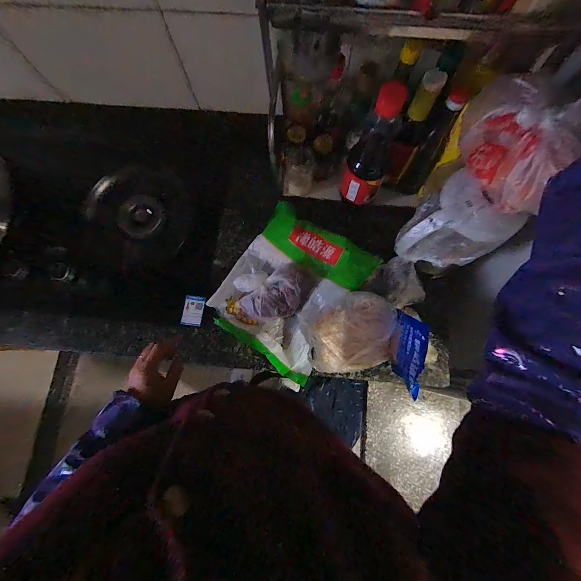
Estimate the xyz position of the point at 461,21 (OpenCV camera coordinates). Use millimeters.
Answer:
(218, -344, 354)

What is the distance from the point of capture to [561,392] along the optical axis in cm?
20.9

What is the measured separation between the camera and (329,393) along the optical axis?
1.328 metres

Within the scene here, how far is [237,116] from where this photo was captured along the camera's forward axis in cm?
68.0

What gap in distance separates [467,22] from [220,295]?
57.6 centimetres

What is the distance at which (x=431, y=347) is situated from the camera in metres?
0.601

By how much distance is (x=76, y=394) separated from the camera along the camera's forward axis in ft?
2.052

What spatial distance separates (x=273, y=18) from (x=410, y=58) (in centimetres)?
23.1

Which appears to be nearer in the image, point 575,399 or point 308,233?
point 575,399

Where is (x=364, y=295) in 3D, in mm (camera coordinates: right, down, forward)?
(143, 9, 534)

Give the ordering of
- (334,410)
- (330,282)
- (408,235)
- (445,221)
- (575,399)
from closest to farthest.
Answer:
(575,399), (445,221), (408,235), (330,282), (334,410)

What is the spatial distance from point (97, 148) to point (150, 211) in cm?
15.5

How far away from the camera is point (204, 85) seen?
0.618m

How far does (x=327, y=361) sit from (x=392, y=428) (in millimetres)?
989

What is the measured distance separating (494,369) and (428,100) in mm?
423

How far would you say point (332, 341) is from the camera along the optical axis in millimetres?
533

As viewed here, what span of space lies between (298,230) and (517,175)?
370mm

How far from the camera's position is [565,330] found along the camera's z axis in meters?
0.224

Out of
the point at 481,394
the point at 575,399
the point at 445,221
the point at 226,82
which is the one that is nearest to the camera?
the point at 575,399

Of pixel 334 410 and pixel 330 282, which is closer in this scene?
pixel 330 282

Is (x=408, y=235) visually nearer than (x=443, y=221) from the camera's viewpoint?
No

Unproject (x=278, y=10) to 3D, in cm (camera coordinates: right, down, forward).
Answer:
(-1.6, -36.8, 36.4)

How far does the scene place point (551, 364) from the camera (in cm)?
22.0
